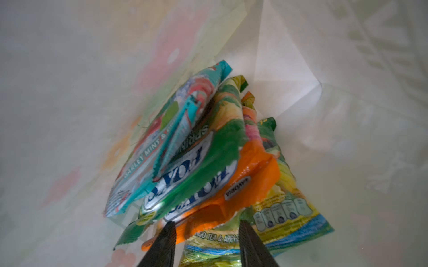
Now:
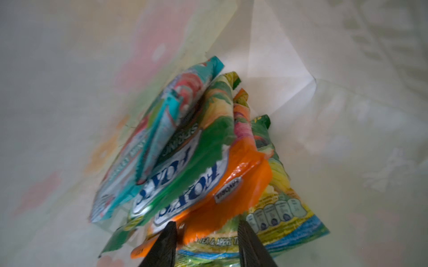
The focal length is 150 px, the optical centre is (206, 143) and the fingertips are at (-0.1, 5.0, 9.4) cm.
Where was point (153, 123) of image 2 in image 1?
[171, 125]
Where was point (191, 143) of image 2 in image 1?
[202, 144]
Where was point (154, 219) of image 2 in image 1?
[165, 215]
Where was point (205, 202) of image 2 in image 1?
[214, 199]
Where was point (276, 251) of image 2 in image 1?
[282, 248]
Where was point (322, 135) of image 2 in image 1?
[327, 138]
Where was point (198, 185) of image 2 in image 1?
[207, 184]
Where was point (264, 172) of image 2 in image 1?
[271, 172]
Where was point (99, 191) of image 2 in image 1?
[115, 188]
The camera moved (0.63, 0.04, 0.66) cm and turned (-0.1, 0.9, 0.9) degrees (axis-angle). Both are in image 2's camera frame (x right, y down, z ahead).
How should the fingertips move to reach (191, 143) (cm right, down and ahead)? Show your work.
Match in image 1: (202, 144)
Lens distortion: small
Without the rotation = (202, 144) rotated by (0.1, -0.9, -0.9) degrees = (200, 144)
Disparity in x = 200 - 191 = 9 px, too small to triangulate
Depth: about 10.9 cm
Right of the camera = (x - centre x) * depth / focal length = (191 - 206) * 10.9 / 150 = -1.1 cm
Down from the camera = (y - centre y) * depth / focal length = (143 - 143) * 10.9 / 150 = 0.0 cm
From the fingertips = (right, down, depth) - fingertips = (-1.1, 0.0, 10.9) - (-0.1, 5.0, 9.4) = (-1.0, -5.0, 1.5) cm
Between the fingers? no
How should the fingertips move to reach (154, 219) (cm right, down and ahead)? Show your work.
Match in image 1: (165, 215)
Lens distortion: small, but non-square pixels can throw off triangulation
Depth: about 13.9 cm
Right of the camera: about -4.7 cm
Down from the camera: about 6.5 cm
From the fingertips = (right, down, depth) - fingertips = (-4.7, 6.5, 13.9) - (-0.1, 5.0, 9.4) = (-4.6, 1.5, 4.5) cm
Between the fingers? no
